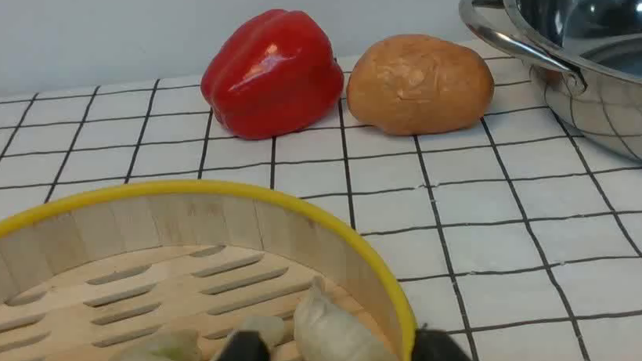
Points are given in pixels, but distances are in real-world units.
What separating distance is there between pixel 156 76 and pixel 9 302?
264 millimetres

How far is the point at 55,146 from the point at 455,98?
0.897 feet

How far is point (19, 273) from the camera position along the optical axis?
1.130 ft

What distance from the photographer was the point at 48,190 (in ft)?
1.47

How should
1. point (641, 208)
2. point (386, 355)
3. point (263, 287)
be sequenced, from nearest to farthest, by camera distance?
point (386, 355) → point (263, 287) → point (641, 208)

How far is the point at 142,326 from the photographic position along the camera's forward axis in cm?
33.5

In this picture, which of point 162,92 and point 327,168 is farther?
point 162,92

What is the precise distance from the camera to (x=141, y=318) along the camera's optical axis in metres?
0.34

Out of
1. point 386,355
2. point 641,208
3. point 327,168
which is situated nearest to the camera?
point 386,355

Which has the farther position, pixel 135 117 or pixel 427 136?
pixel 135 117

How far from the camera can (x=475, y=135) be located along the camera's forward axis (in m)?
0.46

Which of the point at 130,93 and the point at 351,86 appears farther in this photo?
the point at 130,93

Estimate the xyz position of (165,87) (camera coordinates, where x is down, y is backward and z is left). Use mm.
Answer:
(-72, -554, 121)

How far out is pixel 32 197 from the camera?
44.3 cm

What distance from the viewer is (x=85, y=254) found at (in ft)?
1.19

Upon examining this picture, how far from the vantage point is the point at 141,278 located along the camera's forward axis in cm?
36.1

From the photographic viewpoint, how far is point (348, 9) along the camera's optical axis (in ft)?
1.82

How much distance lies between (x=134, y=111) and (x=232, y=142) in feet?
0.31

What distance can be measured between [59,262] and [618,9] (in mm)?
420

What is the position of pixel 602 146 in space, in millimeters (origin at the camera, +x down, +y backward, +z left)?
(-21, -440, -174)

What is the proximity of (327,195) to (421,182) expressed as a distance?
5.7cm

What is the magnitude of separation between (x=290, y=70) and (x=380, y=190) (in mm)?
99

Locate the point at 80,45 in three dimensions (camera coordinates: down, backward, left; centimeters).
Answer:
(-10.4, -54.8, 18.4)
